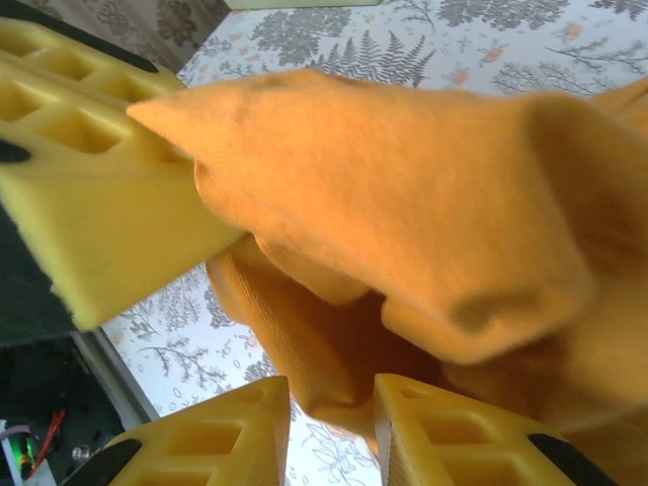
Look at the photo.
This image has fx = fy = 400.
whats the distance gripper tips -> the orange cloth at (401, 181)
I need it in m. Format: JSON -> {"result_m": 0.06}
